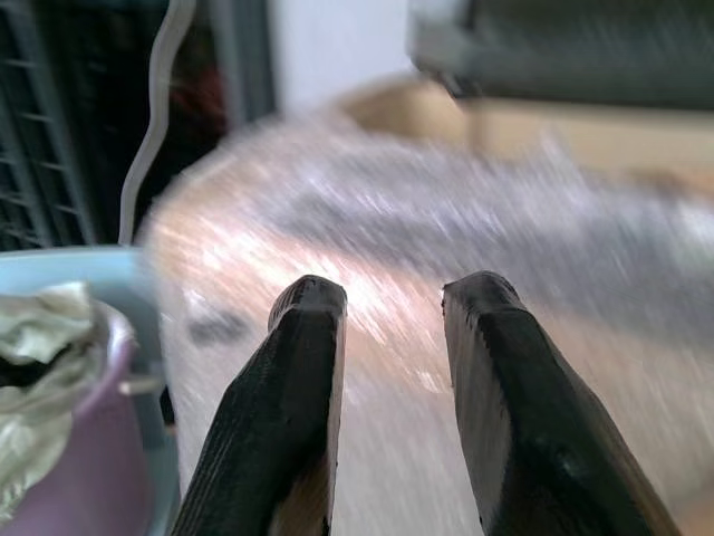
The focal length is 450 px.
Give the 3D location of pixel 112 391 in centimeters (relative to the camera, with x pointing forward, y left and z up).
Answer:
(50.3, 27.6, -14.8)

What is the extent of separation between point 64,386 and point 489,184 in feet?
1.665

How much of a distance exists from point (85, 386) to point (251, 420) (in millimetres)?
539

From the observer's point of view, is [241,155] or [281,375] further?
[241,155]

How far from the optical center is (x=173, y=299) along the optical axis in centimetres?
29.1

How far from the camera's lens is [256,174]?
0.943 ft

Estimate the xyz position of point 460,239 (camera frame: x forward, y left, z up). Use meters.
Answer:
(0.200, -0.047, 0.010)

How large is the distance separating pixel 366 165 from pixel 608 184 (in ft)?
0.402

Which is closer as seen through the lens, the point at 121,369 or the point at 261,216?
the point at 261,216

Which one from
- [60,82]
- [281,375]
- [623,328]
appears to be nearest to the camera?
[281,375]

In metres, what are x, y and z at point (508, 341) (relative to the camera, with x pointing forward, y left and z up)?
(0.069, -0.024, -0.012)

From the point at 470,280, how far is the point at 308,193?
0.169 meters

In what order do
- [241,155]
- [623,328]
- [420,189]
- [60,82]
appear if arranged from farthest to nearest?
[60,82] → [241,155] → [420,189] → [623,328]

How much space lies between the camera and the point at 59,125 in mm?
1007

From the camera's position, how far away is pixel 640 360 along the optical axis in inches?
5.99

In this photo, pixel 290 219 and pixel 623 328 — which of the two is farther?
pixel 290 219

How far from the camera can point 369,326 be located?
0.197m

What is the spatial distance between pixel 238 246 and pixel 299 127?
0.386 feet

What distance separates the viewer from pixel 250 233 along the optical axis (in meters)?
0.252

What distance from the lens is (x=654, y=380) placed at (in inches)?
5.81

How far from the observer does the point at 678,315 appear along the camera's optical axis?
0.515ft

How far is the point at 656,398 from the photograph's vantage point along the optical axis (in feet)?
0.477
